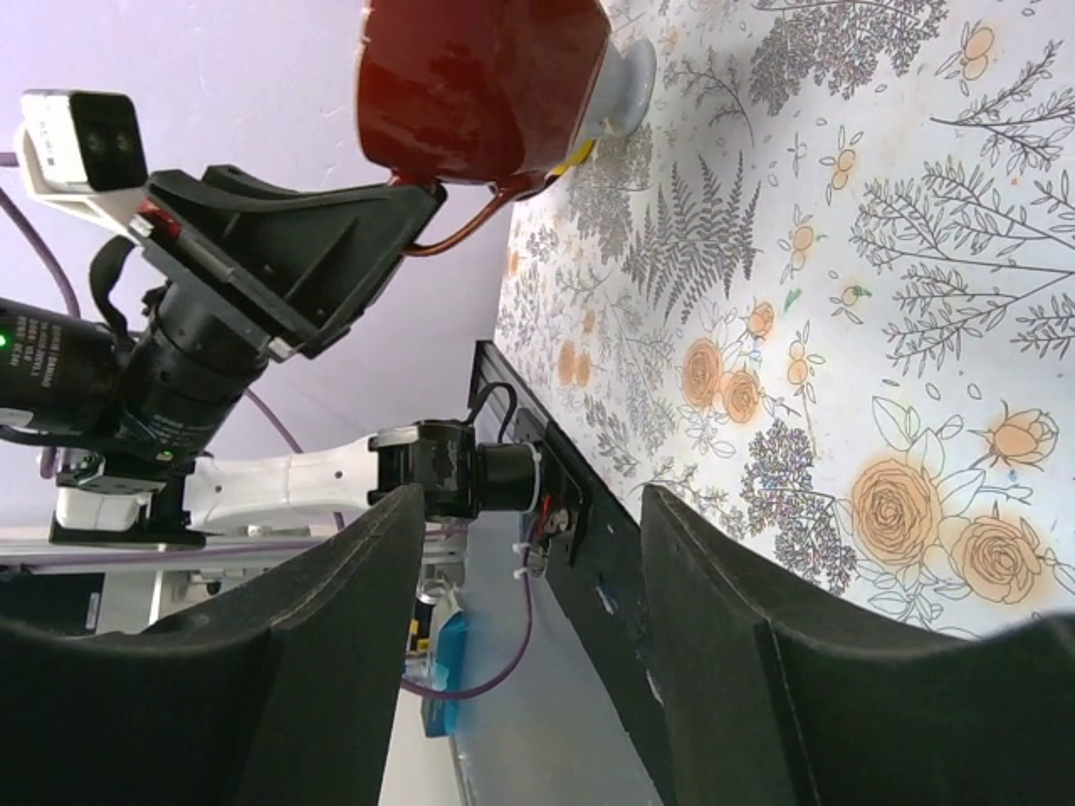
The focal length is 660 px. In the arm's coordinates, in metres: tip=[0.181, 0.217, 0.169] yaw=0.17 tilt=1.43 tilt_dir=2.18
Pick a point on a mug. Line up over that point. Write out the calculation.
Mug: at (479, 91)
Going straight down, the gripper lands at: (1026, 512)
Error right in the picture ≈ -0.065 m
Error up in the picture ≈ 0.156 m
Picture right, in the arm's axes = (cos(yaw), sin(yaw)) = (cos(0.17), sin(0.17)) = (0.986, 0.169)
Picture up, in the arm's axes = (-sin(yaw), cos(yaw)) = (-0.169, 0.986)
Move = error right × picture right + error up × picture up = -0.065 × (0.986, 0.169) + 0.156 × (-0.169, 0.986) = (-0.090, 0.143) m
Target = tip + move = (0.181, 0.217) + (-0.090, 0.143) = (0.091, 0.360) m
Distance to move = √((-0.090)² + 0.143²) = 0.169 m
Lined up before moving (within 0.02 m)? 0.169 ≥ 0.02, so no
